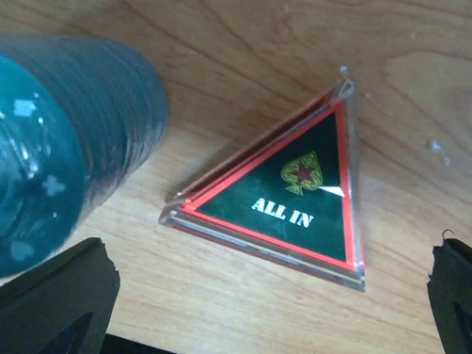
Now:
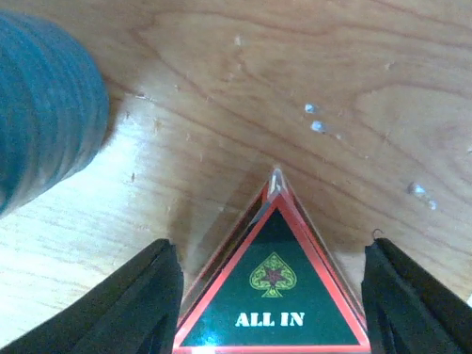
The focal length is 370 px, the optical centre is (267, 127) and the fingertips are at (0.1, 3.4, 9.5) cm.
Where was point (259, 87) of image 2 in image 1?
[302, 49]
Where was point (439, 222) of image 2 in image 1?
[452, 177]
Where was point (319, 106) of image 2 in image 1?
[352, 68]
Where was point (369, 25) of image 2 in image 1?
out of view
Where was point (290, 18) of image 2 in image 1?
out of view
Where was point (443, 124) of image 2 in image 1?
[459, 88]
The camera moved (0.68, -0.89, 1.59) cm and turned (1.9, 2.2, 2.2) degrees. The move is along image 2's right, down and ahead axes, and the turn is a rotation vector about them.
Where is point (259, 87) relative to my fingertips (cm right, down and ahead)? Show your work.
Same point in image 1: (302, 49)
Lens distortion: small
With the camera's turn undone = (302, 49) rotated by (-1.9, -2.2, -2.2) degrees = (285, 61)
Parallax in x = 285 - 259 = 26 px
Pixels from centre = 285 - 267 = 18 px
Depth = (focal length · move right - pixels from centre · move ahead) / parallax = (370 · 0.68 - 18 · 1.59) / 26 = (251.6 - 28.62) / 26 = 222.98 / 26 = 8.6 cm
Right of the camera = (x - centre x) · depth / focal length = (259 - 267) · 8.6 / 370 = -0.2 cm
Down from the camera = (y - centre y) · depth / focal length = (87 - 127) · 8.6 / 370 = -0.9 cm
From the fingertips = (right, down, depth) - fingertips = (-0.2, -0.9, 8.6) - (0.1, 3.4, 9.5) = (-0.3, -4.3, -0.9) cm
Between the fingers? no
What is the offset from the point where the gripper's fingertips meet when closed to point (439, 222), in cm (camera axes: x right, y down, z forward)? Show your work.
Same point in image 1: (452, 177)
Lens distortion: small
With the camera's turn undone = (452, 177) rotated by (-1.9, -2.2, -2.2) degrees = (437, 182)
Parallax in y = 182 - 222 = -40 px
Pixels from centre = 182 - 127 = 55 px
Depth = (focal length · move down - pixels from centre · move ahead) / parallax = (370 · (-0.89) - 55 · 1.59) / (-40) = (-329.3 - 87.45) / (-40) = -416.75 / (-40) = 10.4 cm
Right of the camera = (x - centre x) · depth / focal length = (439 - 267) · 10.4 / 370 = 4.8 cm
Down from the camera = (y - centre y) · depth / focal length = (222 - 127) · 10.4 / 370 = 2.7 cm
From the fingertips = (right, down, depth) - fingertips = (4.8, 2.7, 10.4) - (0.1, 3.4, 9.5) = (4.7, -0.7, 0.9) cm
Between the fingers? maybe
